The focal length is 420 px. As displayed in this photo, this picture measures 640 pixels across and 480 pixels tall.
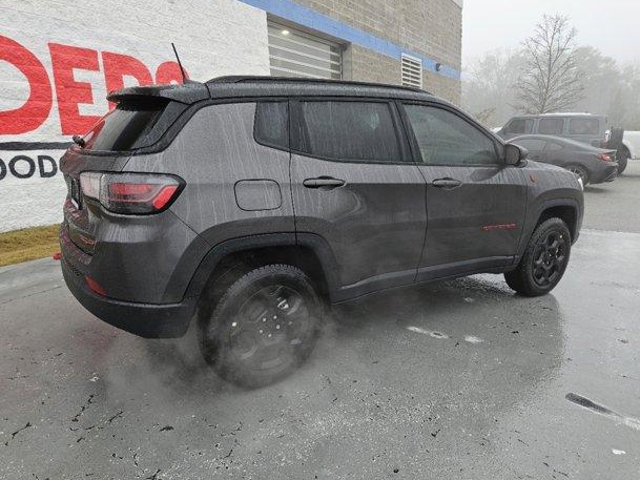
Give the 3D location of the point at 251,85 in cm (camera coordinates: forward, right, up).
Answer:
(240, -39, 89)

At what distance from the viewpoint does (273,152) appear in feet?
7.77

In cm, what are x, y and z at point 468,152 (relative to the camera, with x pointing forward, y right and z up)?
(325, 115, 68)

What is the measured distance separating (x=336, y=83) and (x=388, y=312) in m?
1.94

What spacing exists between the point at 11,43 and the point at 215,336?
16.9 feet

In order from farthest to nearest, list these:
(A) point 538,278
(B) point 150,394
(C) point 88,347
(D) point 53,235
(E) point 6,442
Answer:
(D) point 53,235 > (A) point 538,278 > (C) point 88,347 > (B) point 150,394 > (E) point 6,442

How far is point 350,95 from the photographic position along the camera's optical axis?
2.75 meters

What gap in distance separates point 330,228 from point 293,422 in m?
1.11

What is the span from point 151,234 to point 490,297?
3.13 m

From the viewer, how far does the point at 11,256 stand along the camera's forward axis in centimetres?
496

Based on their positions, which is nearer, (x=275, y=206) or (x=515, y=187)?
(x=275, y=206)

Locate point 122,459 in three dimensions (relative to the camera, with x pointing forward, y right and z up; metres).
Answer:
(2.01, -0.95, -1.05)

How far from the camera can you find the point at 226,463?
1.98 meters

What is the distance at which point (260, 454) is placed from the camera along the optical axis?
80.3 inches

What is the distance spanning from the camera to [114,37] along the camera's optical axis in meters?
6.02

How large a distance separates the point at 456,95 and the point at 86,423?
18475 mm

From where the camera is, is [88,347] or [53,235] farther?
[53,235]

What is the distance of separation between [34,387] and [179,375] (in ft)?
2.91

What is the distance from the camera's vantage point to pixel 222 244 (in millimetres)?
2222

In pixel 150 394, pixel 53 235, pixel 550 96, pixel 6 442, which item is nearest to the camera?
pixel 6 442

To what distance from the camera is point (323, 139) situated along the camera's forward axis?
8.44 feet

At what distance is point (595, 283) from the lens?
4.31 metres
